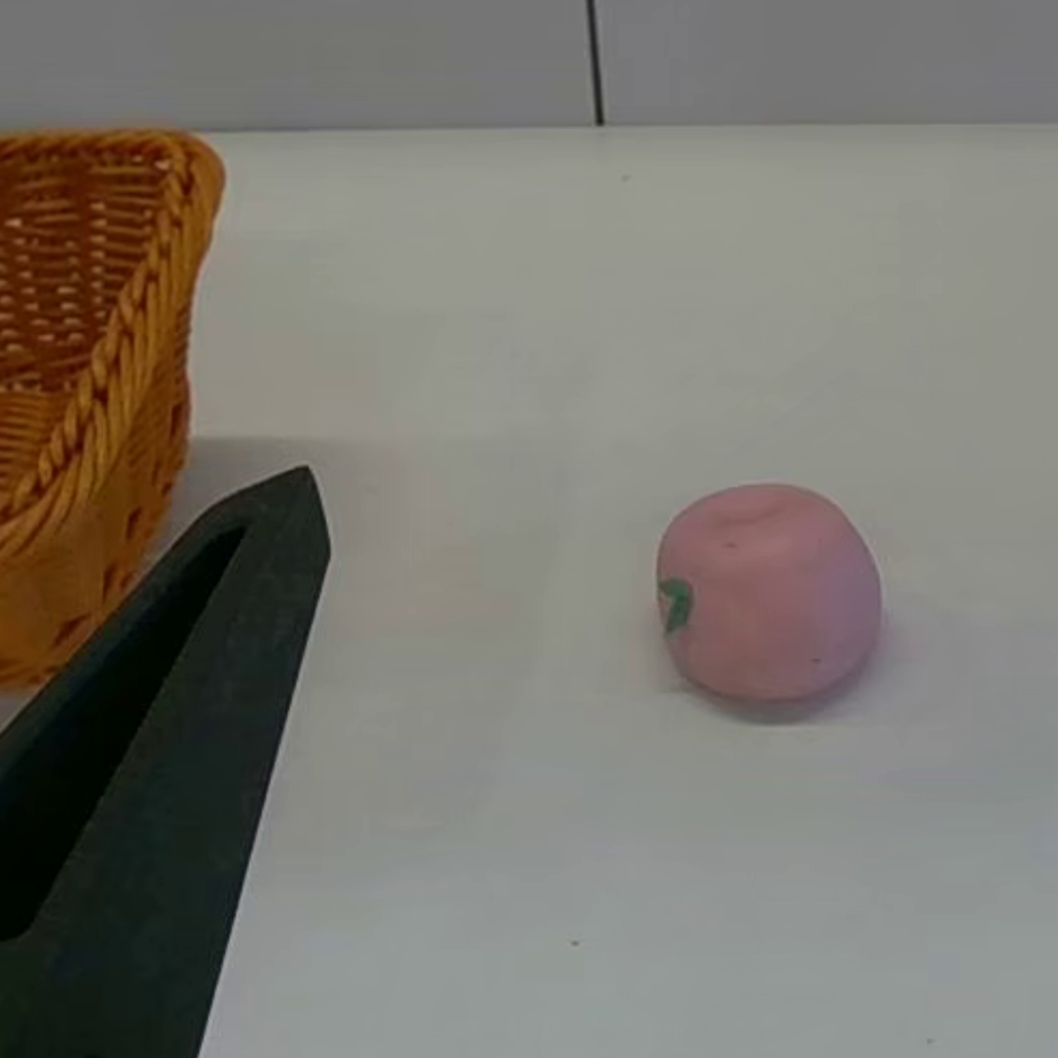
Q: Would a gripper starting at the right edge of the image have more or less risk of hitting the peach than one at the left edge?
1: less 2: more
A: 2
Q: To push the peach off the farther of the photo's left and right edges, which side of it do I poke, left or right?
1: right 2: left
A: 1
